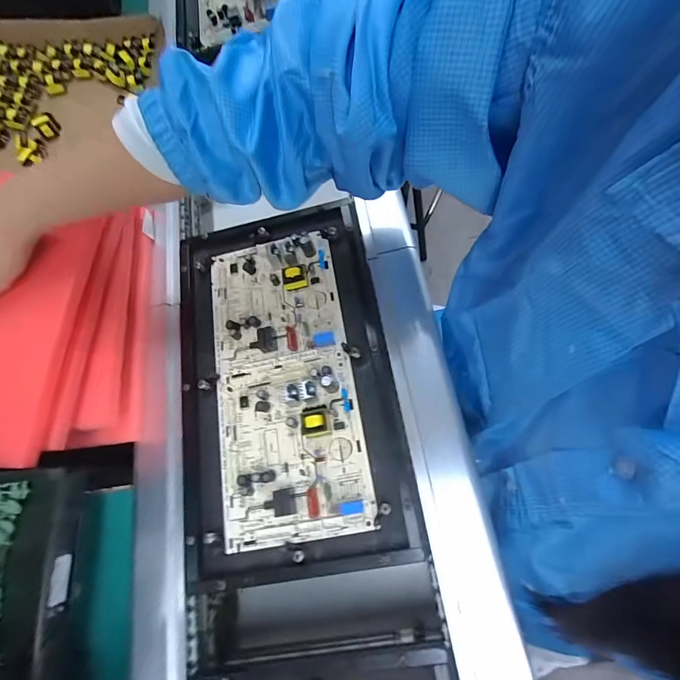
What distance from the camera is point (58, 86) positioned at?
0.507 m

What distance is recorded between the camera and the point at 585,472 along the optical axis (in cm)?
22.3

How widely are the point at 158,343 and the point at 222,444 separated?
0.134 m

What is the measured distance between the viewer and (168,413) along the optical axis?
39.0 centimetres

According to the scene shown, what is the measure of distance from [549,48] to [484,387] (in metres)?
0.228

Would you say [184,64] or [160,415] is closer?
[184,64]

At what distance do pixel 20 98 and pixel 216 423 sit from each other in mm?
494

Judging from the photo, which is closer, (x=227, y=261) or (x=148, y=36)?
(x=227, y=261)

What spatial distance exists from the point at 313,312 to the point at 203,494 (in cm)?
19.2

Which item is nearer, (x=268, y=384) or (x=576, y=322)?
(x=576, y=322)

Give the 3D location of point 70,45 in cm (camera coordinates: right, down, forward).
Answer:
(-36.4, -39.8, 52.3)

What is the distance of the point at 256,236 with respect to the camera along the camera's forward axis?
1.334 ft

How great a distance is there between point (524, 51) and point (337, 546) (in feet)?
1.106

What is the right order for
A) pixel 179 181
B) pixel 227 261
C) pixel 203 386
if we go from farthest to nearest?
pixel 227 261 → pixel 203 386 → pixel 179 181

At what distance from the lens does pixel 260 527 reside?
0.323 meters

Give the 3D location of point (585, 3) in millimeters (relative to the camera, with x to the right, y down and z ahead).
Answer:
(94, -129, 149)

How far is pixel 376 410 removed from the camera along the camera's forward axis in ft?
1.122

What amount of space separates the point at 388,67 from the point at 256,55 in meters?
0.107

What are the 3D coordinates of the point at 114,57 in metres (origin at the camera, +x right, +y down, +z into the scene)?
(-0.306, -0.383, 0.524)

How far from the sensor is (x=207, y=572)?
314 millimetres

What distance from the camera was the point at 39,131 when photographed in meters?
0.473

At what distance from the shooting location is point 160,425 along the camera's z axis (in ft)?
1.241

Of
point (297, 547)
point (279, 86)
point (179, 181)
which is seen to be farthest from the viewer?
point (297, 547)
